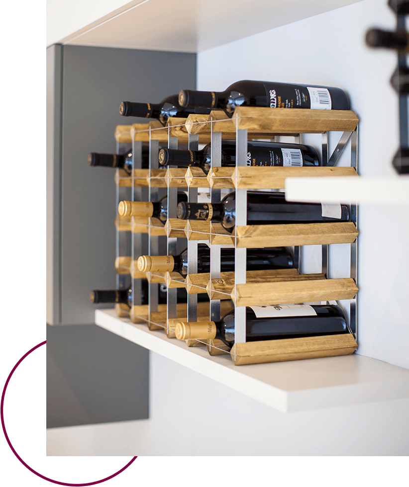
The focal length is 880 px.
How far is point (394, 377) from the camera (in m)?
1.370
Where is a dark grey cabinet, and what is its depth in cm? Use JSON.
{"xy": [94, 223], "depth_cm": 197.4}
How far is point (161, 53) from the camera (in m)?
2.002
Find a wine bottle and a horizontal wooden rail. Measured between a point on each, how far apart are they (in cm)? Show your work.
Wine bottle: at (270, 324), depth ≈ 144.1 cm
Horizontal wooden rail: at (293, 291), depth ≈ 145.0 cm
Offset in the image plane ≈ 6.5 cm
Depth offset = 145.0 - 144.1 = 0.9 cm
Distance = √(offset in the image plane² + depth offset²) = √(6.5² + 0.9²) = 6.6 cm
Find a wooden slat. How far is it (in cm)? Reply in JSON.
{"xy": [293, 120], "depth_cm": 144.2}
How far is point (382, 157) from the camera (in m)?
1.470
